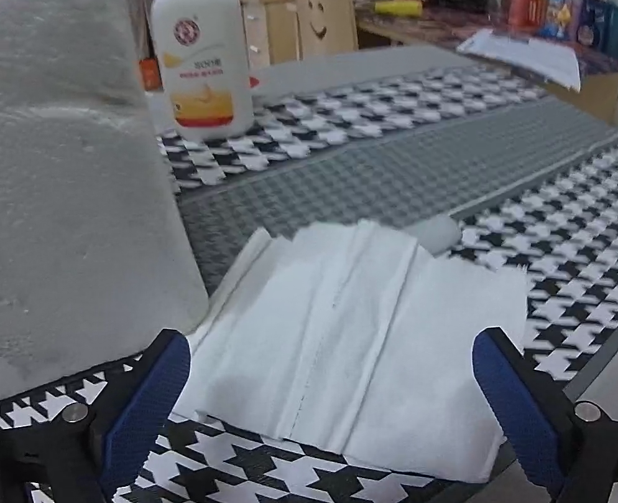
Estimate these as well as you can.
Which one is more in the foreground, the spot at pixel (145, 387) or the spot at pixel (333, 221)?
spot at pixel (145, 387)
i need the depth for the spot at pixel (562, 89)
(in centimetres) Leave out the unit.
46.5
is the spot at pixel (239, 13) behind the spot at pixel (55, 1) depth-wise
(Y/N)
Y
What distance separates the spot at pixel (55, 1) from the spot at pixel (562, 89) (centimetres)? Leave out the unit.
64.0
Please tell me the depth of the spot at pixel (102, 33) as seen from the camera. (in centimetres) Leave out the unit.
8.4
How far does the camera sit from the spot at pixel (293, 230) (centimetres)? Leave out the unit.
22.8
